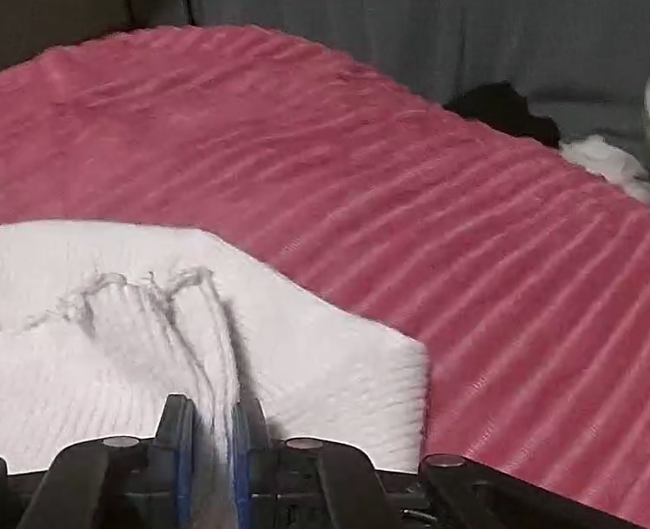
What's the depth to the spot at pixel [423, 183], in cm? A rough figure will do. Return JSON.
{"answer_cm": 28}
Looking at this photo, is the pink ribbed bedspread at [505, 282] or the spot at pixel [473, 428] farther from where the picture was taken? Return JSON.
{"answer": "pink ribbed bedspread at [505, 282]"}
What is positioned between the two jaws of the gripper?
A bunched fold of white cloth
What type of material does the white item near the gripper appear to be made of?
Ribbed knit fabric
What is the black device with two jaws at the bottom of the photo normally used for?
Grasping and holding objects
